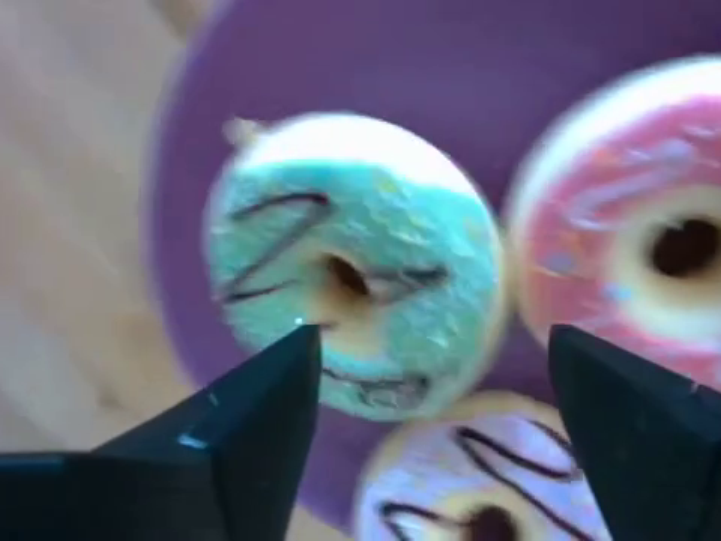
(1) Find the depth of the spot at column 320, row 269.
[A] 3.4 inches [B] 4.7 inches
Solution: [B] 4.7 inches
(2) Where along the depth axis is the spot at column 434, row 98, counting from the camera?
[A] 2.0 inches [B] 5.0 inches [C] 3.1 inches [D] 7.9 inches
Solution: [B] 5.0 inches
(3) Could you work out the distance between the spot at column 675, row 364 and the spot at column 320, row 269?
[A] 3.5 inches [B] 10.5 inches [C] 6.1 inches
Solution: [A] 3.5 inches
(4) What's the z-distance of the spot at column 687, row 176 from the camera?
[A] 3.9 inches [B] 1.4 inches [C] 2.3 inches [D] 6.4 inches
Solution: [A] 3.9 inches
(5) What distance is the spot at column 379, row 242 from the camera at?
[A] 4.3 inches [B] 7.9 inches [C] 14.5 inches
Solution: [A] 4.3 inches
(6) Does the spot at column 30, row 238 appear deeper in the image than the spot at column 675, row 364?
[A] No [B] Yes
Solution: [B] Yes
